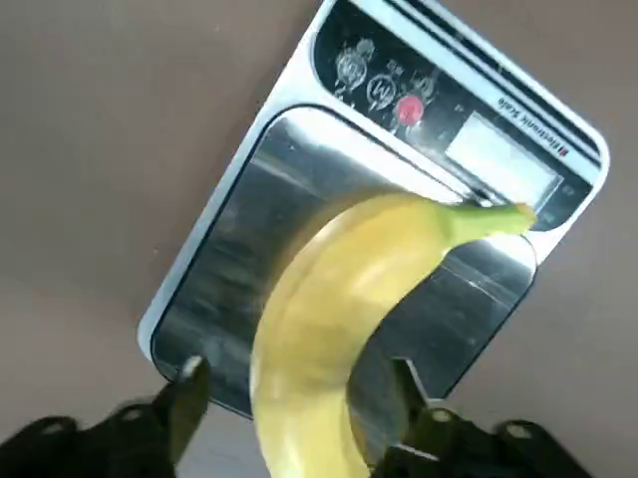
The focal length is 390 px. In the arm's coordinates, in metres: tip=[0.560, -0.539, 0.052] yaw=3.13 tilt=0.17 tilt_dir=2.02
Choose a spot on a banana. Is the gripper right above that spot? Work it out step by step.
Banana: at (329, 329)
Going straight down, the gripper lands at: (300, 369)
Offset right in the picture: about 0.012 m
Offset up in the picture: about 0.018 m
Picture right, in the arm's axes = (cos(yaw), sin(yaw)) = (cos(3.13), sin(3.13)) = (-1.000, 0.012)
Picture up, in the arm's axes = (-sin(yaw), cos(yaw)) = (-0.012, -1.000)
Move = offset right * picture right + offset up * picture up = 0.012 * (-1.000, 0.012) + 0.018 * (-0.012, -1.000) = (-0.012, -0.018) m
New position = tip + move = (0.560, -0.539) + (-0.012, -0.018) = (0.548, -0.557) m
Length of the move = sqrt((-0.012)^2 + (-0.018)^2) = 0.022 m
Lined up (within 0.02 m)? 0.022 >= 0.02, so no
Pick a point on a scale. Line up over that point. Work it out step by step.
Scale: at (249, 249)
Going straight down, the gripper lands at: (300, 369)
Offset right in the picture: about -0.021 m
Offset up in the picture: about 0.042 m
Picture right, in the arm's axes = (cos(yaw), sin(yaw)) = (cos(3.13), sin(3.13)) = (-1.000, 0.012)
Picture up, in the arm's axes = (-sin(yaw), cos(yaw)) = (-0.012, -1.000)
Move = offset right * picture right + offset up * picture up = -0.021 * (-1.000, 0.012) + 0.042 * (-0.012, -1.000) = (0.020, -0.042) m
New position = tip + move = (0.560, -0.539) + (0.020, -0.042) = (0.580, -0.581) m
Length of the move = sqrt(0.020^2 + (-0.042)^2) = 0.047 m
Lined up before moving (within 0.02 m)? 0.047 >= 0.02, so no
